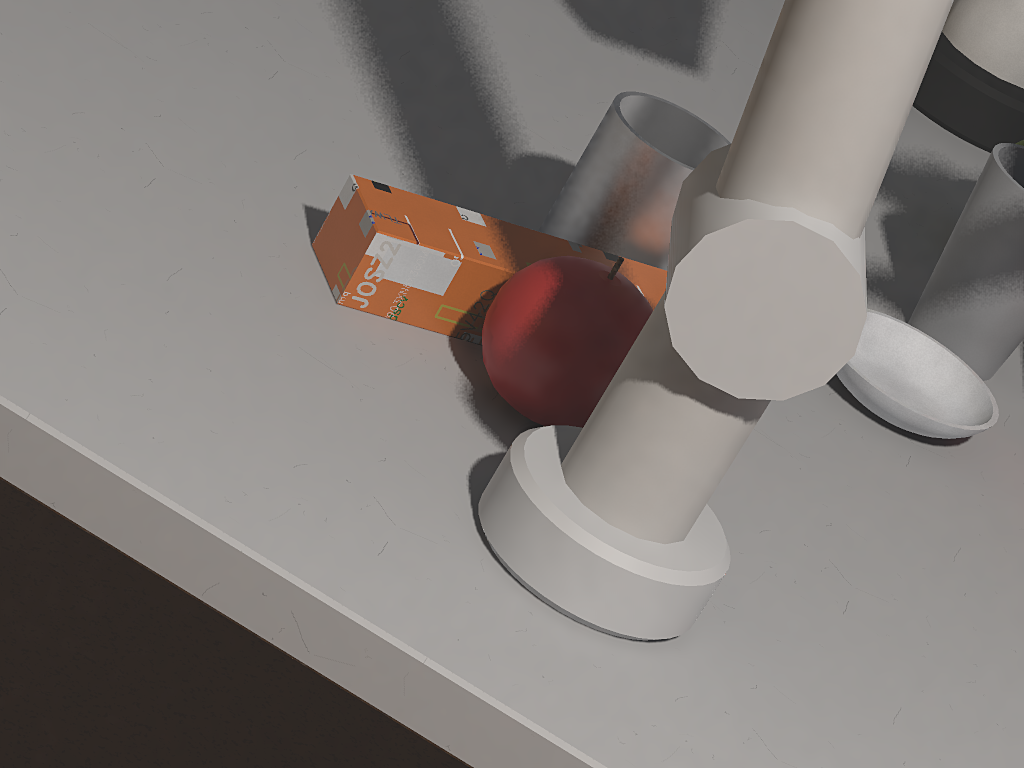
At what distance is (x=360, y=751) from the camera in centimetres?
251.7

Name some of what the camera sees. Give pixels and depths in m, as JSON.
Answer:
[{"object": "bowl", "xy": [916, 381], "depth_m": 1.804}]

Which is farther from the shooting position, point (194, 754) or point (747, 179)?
point (194, 754)

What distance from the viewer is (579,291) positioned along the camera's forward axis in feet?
5.086

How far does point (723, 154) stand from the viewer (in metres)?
1.454

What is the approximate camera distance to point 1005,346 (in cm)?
184.5

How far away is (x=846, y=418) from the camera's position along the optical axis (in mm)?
1742

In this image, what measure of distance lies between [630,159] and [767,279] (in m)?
0.282

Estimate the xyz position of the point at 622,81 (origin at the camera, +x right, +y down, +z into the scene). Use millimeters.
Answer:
(57, -156, 1958)

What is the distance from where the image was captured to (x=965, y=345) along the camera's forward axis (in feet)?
6.040

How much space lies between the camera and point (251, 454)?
144.4 centimetres

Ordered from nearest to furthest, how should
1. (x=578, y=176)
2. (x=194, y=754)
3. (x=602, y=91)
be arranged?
(x=578, y=176) < (x=602, y=91) < (x=194, y=754)

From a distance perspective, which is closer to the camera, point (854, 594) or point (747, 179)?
point (747, 179)

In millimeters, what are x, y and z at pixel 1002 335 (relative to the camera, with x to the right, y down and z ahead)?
(237, -23, 1839)

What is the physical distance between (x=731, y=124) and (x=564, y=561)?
58.0cm

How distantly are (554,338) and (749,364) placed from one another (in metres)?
0.149

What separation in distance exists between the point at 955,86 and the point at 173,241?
694 millimetres

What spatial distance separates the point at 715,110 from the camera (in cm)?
198.8
